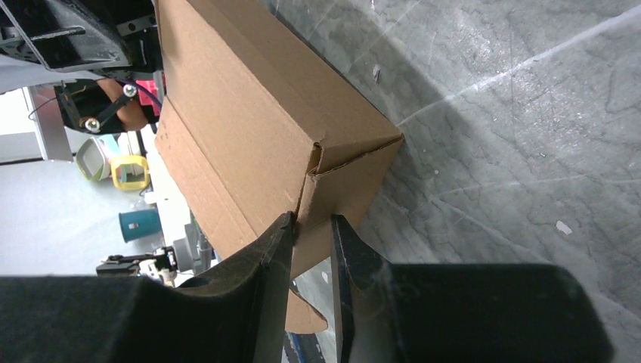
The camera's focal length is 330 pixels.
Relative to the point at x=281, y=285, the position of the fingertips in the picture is higher.
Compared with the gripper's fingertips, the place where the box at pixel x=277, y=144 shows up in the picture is higher.
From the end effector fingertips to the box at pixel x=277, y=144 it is 3.8 centimeters.
